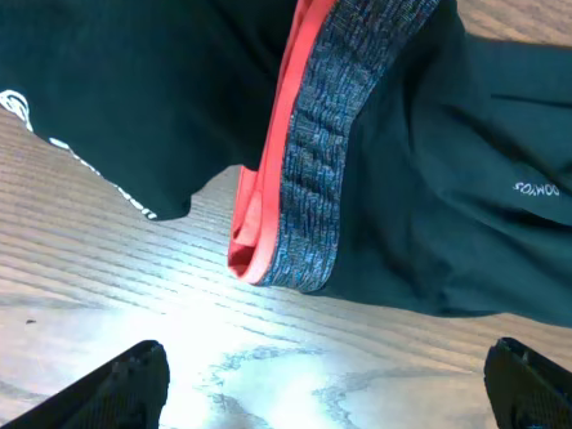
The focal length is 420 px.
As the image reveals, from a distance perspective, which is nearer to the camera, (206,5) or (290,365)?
(206,5)

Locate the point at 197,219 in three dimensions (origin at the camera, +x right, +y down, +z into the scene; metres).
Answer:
(-0.054, 0.003, 0.270)

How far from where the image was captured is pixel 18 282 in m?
0.267

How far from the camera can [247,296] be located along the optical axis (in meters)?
0.278

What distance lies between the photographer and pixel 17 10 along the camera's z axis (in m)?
0.196

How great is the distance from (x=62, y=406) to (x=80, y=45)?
17.8 cm

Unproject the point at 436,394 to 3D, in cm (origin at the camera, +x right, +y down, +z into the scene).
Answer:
(10.9, 13.1, 29.4)

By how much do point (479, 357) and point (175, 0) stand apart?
29.6 cm

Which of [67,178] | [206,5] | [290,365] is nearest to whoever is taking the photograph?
[206,5]

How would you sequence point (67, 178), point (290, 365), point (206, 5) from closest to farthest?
1. point (206, 5)
2. point (67, 178)
3. point (290, 365)

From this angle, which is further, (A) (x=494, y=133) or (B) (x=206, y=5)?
(A) (x=494, y=133)

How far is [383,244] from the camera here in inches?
10.80

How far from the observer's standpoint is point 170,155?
0.694 feet

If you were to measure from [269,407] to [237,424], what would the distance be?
0.94 inches

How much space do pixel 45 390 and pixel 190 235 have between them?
0.132 meters

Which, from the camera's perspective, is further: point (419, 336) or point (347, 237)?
point (419, 336)

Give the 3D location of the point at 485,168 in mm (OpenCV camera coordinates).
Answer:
(135, -31, 270)

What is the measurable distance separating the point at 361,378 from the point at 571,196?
19.6 cm

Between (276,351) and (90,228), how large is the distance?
0.140 metres

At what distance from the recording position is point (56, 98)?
200mm

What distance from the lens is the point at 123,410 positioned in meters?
0.081

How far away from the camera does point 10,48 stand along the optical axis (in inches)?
7.77

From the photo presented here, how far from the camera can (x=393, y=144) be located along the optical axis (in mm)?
266
